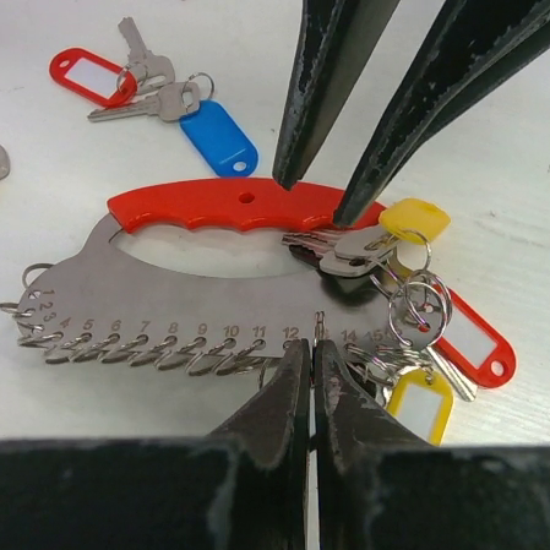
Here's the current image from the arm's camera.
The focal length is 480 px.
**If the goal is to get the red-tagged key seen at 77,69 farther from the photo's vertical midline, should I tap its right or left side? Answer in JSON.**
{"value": "right"}

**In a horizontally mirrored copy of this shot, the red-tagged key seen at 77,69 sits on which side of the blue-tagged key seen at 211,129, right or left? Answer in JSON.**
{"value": "right"}

